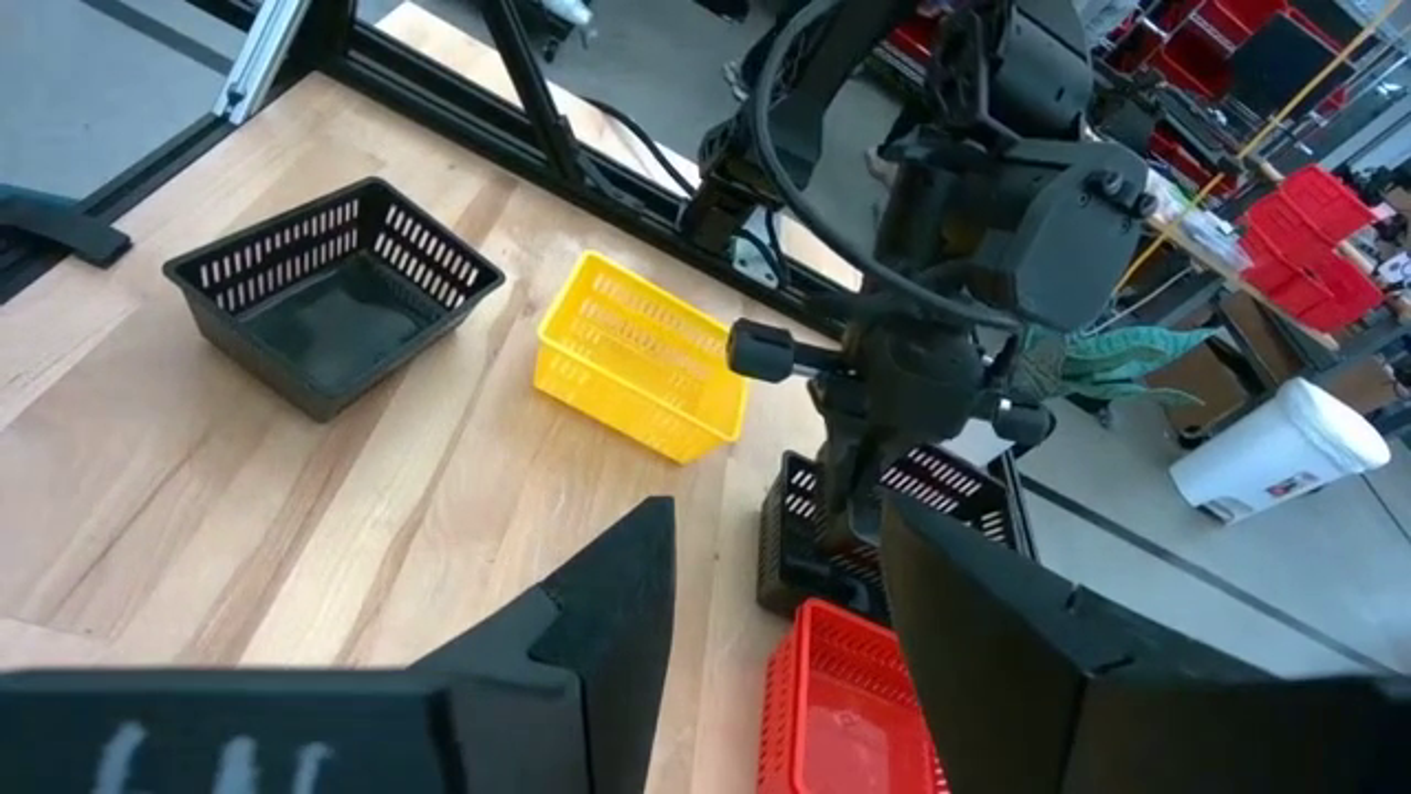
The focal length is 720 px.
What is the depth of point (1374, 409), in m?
3.00
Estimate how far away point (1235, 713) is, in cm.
4.3
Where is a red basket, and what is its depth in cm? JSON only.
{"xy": [845, 739], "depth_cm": 44.4}
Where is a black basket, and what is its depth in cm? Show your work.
Location: (340, 285)
Endpoints: (229, 355), (425, 211)
Span in the image = sqrt((425 - 229)^2 + (355 - 211)^2) = 243 px
True span ≈ 15.0 cm
Distance from the camera = focal length * true span / span in the image = 720 * 15.0 / 243 = 44.4 cm
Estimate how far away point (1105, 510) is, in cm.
258.3
